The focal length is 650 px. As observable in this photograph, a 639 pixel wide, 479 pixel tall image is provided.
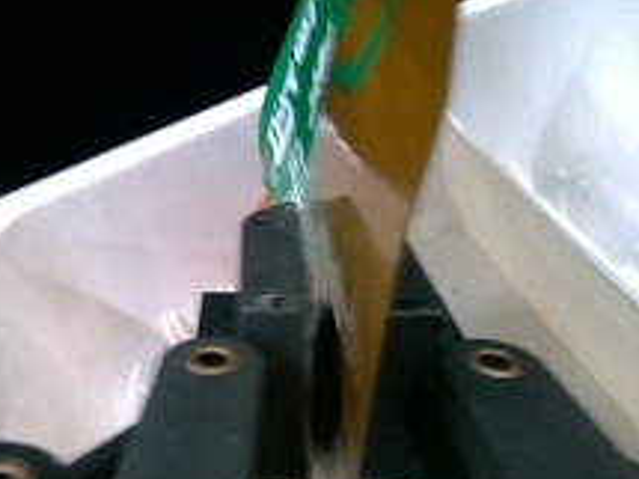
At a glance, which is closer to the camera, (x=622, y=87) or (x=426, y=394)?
(x=426, y=394)

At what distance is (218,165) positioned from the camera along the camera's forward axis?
8.39 inches

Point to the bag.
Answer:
(384, 46)

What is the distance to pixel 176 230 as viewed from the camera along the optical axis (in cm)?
22.4

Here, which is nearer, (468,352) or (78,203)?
(468,352)

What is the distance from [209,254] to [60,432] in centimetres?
8.1

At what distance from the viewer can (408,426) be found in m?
0.080

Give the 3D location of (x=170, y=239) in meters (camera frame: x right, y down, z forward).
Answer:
(-0.053, 0.000, 0.225)

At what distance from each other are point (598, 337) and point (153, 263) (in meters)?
0.148

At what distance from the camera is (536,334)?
23.6cm

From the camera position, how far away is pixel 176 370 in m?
0.070

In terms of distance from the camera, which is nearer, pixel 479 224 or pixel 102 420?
pixel 102 420

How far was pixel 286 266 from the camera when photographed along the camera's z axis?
3.56 inches

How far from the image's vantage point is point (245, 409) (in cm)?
6.4

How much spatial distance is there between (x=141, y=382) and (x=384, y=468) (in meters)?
0.182

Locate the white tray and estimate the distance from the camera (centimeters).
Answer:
(69, 254), 21.0 centimeters

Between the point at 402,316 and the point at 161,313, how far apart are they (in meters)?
0.186

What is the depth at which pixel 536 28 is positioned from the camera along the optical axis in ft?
0.768

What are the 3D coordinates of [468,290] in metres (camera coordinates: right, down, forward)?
(0.056, 0.019, 0.254)
